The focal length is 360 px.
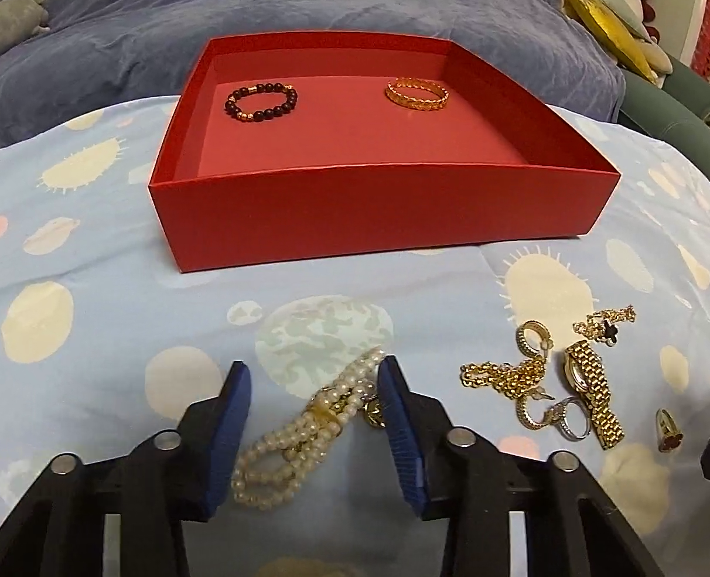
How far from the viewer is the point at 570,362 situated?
0.452ft

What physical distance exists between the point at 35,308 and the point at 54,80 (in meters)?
0.698

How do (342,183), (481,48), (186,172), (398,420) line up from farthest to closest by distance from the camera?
(481,48) → (186,172) → (342,183) → (398,420)

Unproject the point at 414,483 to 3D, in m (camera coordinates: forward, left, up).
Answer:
(0.071, -0.014, -0.043)

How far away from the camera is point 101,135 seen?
8.49 inches

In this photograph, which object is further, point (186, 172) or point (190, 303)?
point (186, 172)

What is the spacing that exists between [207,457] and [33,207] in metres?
0.217

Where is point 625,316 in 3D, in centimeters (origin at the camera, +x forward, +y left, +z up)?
(16.9, -15.9, -1.7)

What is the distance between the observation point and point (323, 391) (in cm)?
12.2

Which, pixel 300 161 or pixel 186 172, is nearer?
pixel 186 172

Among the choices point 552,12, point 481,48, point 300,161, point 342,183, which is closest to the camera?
point 342,183

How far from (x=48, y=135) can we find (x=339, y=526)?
0.355 metres

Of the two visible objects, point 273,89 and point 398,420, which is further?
point 273,89

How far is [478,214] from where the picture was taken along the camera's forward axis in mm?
163

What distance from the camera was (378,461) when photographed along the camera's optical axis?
0.112 m

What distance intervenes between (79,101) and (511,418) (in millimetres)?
829

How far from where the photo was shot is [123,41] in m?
0.482

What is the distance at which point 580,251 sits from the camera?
0.639ft

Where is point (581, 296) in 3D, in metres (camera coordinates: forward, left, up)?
(0.172, -0.125, -0.005)

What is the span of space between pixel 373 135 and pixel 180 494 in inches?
9.49

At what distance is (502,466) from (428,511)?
19 mm

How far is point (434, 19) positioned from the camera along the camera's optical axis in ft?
2.149

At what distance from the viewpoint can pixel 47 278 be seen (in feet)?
0.437
